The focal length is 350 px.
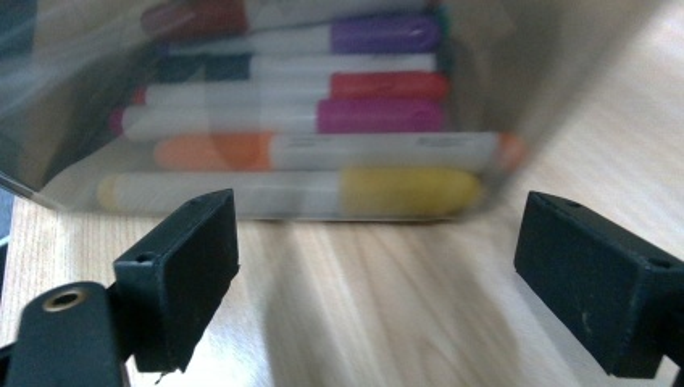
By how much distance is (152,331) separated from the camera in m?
0.063

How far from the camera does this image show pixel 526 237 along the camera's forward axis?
0.089 m

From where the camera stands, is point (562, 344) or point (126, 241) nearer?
point (562, 344)

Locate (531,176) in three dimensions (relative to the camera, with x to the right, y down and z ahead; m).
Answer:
(0.074, -0.006, 0.137)

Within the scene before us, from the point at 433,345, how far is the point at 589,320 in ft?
0.152

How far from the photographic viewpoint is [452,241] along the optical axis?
0.406 feet

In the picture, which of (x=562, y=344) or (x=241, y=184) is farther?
(x=241, y=184)

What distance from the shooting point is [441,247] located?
0.403 feet

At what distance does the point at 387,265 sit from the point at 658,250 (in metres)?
0.072

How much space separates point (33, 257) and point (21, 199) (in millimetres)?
33

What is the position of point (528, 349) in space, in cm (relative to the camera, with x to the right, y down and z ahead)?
(5.5, 4.6, 10.3)

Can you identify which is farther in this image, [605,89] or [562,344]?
[605,89]

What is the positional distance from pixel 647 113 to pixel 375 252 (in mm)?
136

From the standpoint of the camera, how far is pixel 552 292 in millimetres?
80

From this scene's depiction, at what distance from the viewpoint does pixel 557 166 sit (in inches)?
5.45

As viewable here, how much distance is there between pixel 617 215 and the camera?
0.409ft

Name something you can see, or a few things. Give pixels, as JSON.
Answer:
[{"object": "clear marker box", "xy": [266, 121]}, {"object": "markers", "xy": [323, 149]}]

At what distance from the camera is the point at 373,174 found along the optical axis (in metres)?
0.122
